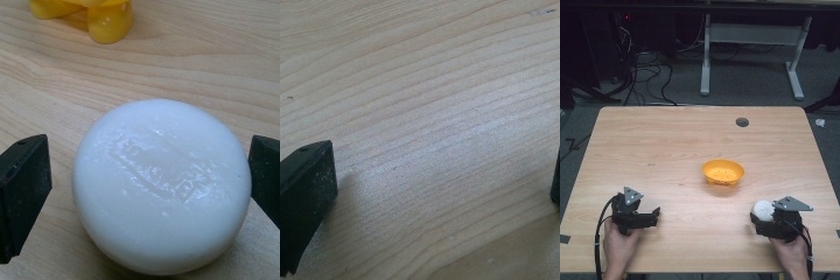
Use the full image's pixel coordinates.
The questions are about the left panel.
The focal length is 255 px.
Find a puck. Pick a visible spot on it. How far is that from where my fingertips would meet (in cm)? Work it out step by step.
Where the fingertips would meet: pixel (146, 154), depth ≈ 11.2 cm
Puck: pixel (162, 180), depth ≈ 8.4 cm
Forward = object depth − fingertip depth = 8.4 − 11.2 = -2.8 cm
Right of the fingertips ≈ 0.3 cm
Down from the fingertips ≈ 0.7 cm
Total distance = √(forward² + right² + down²) = √((-2.8)² + 0.3² + 0.7²) = 2.9 cm
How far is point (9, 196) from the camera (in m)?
0.067
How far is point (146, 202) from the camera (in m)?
0.081
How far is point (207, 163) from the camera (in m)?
0.087
